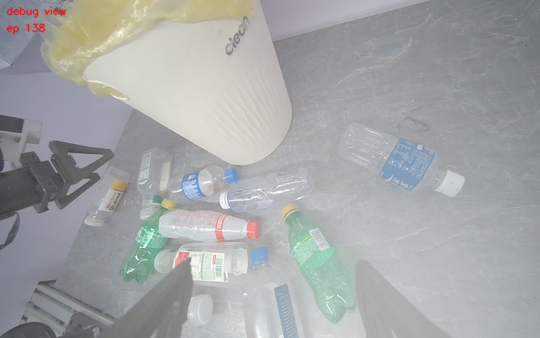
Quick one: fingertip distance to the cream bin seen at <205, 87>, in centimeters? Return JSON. {"estimate_cm": 20.8}
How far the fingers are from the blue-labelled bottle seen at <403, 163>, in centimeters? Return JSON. {"estimate_cm": 25.4}
